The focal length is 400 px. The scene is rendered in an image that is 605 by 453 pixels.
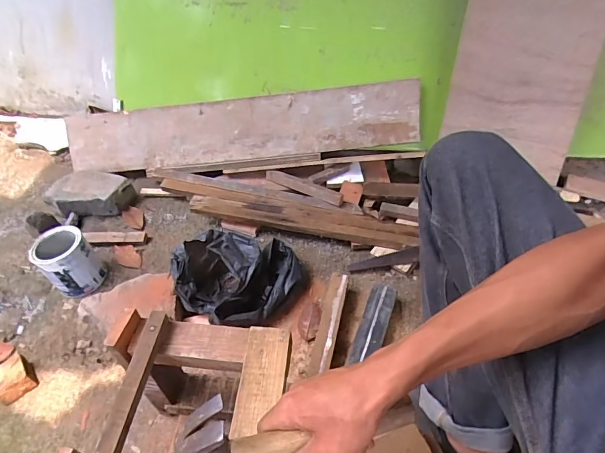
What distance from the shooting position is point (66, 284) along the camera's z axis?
860 mm

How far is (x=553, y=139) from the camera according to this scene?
1.02 meters

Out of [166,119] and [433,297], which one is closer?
[433,297]

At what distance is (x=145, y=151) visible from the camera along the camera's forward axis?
3.753 ft

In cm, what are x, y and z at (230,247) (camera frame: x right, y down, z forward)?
(-15.4, 4.5, 84.5)

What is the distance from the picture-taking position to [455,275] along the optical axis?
48.1 cm

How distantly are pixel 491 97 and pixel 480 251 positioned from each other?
73.5 centimetres

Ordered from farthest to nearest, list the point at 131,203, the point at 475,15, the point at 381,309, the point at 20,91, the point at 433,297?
the point at 20,91 > the point at 131,203 > the point at 475,15 > the point at 381,309 > the point at 433,297

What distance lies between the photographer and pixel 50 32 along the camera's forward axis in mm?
1262

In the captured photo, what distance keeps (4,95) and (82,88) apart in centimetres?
30.1

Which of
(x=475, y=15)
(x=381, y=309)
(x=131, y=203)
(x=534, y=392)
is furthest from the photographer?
(x=131, y=203)

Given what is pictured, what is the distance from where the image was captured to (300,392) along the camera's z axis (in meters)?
0.35

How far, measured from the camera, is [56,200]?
1.02m

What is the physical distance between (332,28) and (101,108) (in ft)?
2.82

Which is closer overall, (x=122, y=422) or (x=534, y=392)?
(x=534, y=392)

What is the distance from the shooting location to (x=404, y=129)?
106.9cm

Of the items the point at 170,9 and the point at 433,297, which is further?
the point at 170,9

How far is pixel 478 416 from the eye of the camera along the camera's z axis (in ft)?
1.78

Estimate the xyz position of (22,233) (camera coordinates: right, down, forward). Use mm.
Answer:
(-732, 19, 1033)

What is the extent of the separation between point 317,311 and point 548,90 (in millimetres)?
799

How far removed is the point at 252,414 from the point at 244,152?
78.1 cm

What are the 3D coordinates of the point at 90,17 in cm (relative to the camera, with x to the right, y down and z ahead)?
(-65.9, -65.3, 123.3)

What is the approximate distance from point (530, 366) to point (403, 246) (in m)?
0.56
